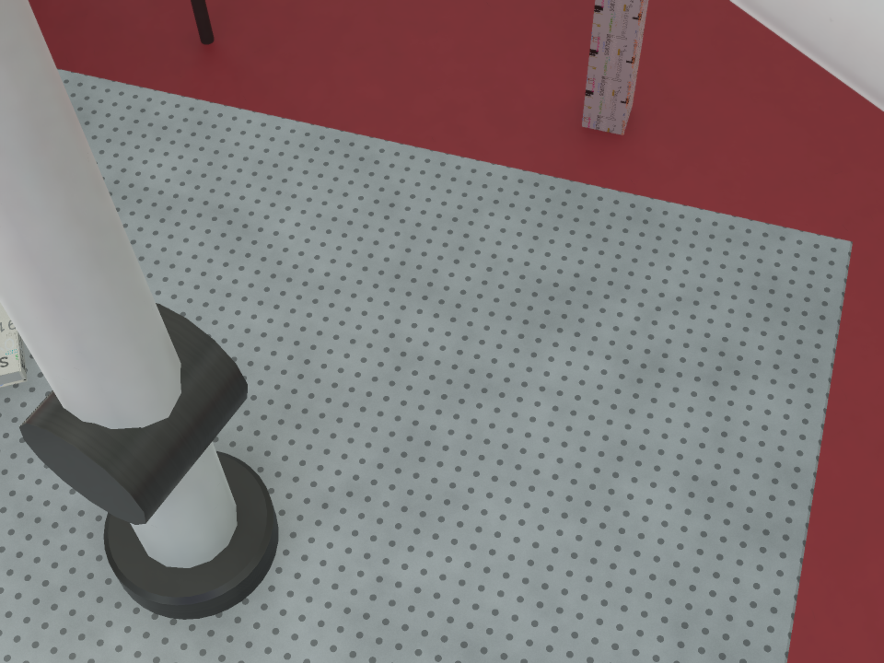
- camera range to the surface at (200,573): 32.7 inches
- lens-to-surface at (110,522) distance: 33.5 inches
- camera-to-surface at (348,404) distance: 37.0 inches
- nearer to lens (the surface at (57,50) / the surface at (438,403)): the surface at (438,403)
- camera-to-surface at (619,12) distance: 81.8 inches
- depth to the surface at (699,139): 91.0 inches
